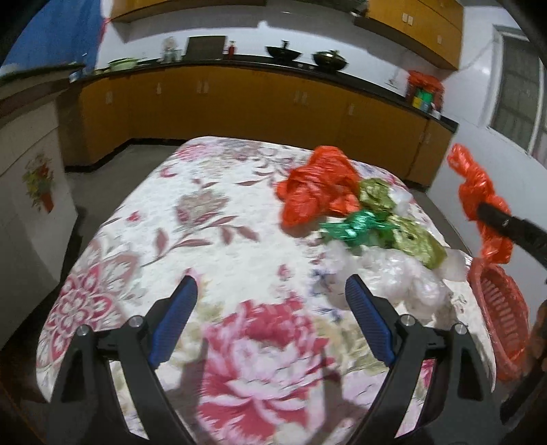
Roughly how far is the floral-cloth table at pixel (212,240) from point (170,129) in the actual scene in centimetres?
173.4
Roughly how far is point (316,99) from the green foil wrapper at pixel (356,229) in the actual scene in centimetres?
148.0
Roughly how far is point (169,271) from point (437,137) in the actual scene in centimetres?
220.9
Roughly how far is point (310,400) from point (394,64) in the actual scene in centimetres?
254.7
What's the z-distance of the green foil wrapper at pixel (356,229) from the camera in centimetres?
23.3
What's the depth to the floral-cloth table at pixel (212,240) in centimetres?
22.4
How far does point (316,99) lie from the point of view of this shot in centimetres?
135.7
